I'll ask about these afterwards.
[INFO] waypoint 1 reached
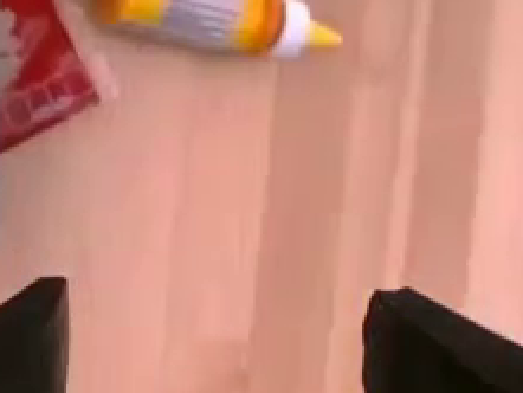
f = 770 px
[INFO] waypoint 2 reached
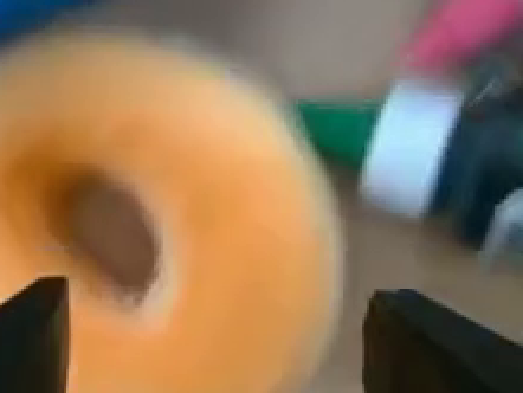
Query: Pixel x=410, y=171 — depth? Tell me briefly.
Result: Looking through the camera, pixel x=410, y=171 is about 16.1 centimetres away.
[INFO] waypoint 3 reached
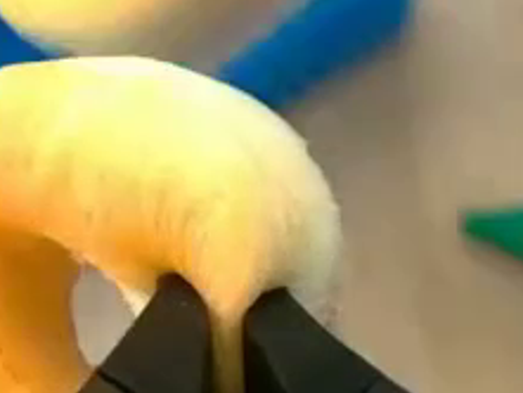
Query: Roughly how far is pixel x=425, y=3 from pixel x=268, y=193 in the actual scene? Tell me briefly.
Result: From pixel x=425, y=3 to pixel x=268, y=193 it is 12.0 centimetres.
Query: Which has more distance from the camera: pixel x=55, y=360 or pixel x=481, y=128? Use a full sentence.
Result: Of the pair pixel x=481, y=128 and pixel x=55, y=360, the one farther out is pixel x=481, y=128.
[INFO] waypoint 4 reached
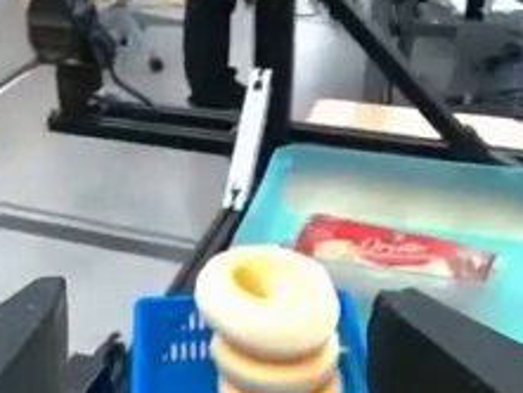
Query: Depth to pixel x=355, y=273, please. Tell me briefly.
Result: The camera depth at pixel x=355, y=273 is 66.7 centimetres.
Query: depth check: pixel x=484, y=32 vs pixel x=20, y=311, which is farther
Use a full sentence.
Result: Of pixel x=484, y=32 and pixel x=20, y=311, the more remote from the camera is pixel x=484, y=32.
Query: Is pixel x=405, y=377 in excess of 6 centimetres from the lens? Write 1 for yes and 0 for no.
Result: 1
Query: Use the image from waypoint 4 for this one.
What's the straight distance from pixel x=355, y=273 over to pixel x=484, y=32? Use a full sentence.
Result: Pixel x=484, y=32 lies at a distance from pixel x=355, y=273 of about 261.8 centimetres.
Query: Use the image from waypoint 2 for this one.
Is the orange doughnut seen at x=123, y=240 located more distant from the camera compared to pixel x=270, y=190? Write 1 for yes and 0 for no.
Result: 1
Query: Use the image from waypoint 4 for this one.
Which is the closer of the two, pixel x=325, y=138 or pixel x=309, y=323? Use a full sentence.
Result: Comparing how far pixel x=325, y=138 and pixel x=309, y=323 are from the camera, the nearer is pixel x=309, y=323.
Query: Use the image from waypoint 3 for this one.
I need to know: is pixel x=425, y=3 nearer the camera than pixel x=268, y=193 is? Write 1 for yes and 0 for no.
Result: 0
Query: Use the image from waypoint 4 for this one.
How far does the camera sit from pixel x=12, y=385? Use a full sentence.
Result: The distance from the camera to pixel x=12, y=385 comes out to 7.5 centimetres.
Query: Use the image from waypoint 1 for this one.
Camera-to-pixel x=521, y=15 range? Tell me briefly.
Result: The z-distance from the camera to pixel x=521, y=15 is 47.5 centimetres.
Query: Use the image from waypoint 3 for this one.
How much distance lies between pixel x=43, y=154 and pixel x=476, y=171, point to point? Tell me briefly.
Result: distance from pixel x=43, y=154 to pixel x=476, y=171 is roughly 11.8 centimetres
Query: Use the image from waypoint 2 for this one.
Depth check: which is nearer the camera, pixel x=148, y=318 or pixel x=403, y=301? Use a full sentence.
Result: Measured from the camera, the closer of pixel x=148, y=318 and pixel x=403, y=301 is pixel x=403, y=301.
